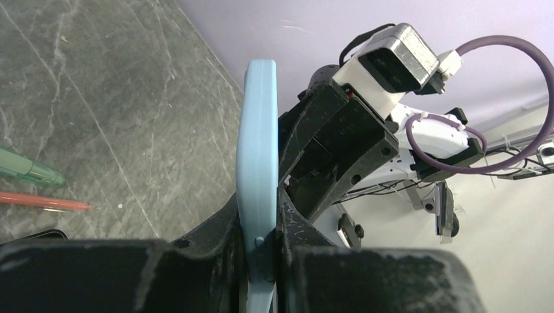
farther target (the light blue phone case at pixel [257, 150], the green pen at pixel [29, 171]) - The green pen.
distance the green pen at pixel [29, 171] to the light blue phone case at pixel [257, 150] - 0.36 m.
the surface at [21, 66] distance from lens - 0.36 m.
the surface at [21, 66] / the surface at [364, 144] distance - 0.43 m.
distance camera to the surface at [472, 162] - 0.46 m.
the surface at [364, 144] depth - 0.24 m.
sensor-to-surface at [349, 237] distance - 1.02 m.
the surface at [349, 216] depth value - 1.14 m.
